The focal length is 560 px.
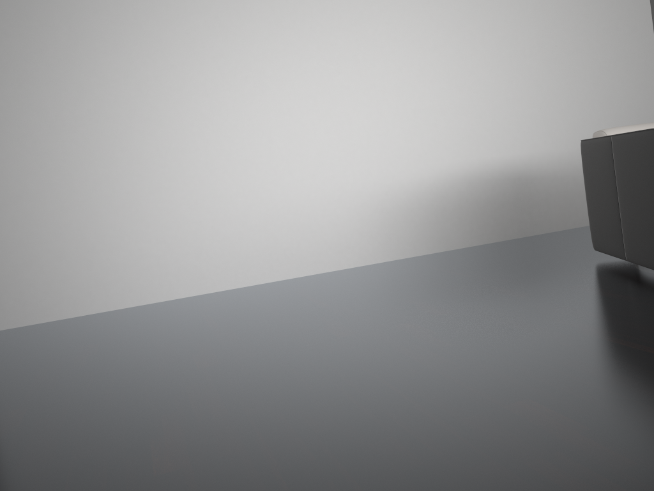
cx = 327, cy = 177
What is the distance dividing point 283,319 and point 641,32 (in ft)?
13.4

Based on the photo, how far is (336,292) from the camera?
3024 millimetres

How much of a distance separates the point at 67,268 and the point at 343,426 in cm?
236

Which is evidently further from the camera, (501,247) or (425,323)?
(501,247)

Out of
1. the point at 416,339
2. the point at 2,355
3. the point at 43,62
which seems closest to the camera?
the point at 416,339

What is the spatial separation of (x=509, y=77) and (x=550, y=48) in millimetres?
467

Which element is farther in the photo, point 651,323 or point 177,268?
point 177,268

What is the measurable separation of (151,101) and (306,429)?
97.8 inches

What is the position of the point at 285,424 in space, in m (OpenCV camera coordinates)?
(-0.11, 0.63, 1.43)

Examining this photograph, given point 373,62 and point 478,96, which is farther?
point 478,96

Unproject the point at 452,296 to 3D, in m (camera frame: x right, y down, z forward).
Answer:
(0.58, 0.55, 2.60)

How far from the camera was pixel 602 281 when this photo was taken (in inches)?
101

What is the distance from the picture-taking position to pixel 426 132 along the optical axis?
4018mm

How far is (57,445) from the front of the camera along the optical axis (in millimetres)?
1469

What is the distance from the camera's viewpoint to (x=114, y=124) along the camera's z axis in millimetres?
3311

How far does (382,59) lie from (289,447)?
119 inches

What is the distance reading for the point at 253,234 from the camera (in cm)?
356

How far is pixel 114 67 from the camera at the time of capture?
332cm

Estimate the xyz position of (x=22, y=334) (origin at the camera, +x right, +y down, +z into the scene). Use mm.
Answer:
(-1565, 805, 2892)

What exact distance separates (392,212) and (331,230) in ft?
1.53

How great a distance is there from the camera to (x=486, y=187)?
4.17 m

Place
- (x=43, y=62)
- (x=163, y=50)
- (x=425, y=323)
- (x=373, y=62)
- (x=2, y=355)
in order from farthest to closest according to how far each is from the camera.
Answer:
(x=373, y=62), (x=163, y=50), (x=43, y=62), (x=2, y=355), (x=425, y=323)

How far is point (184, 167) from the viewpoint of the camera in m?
3.44
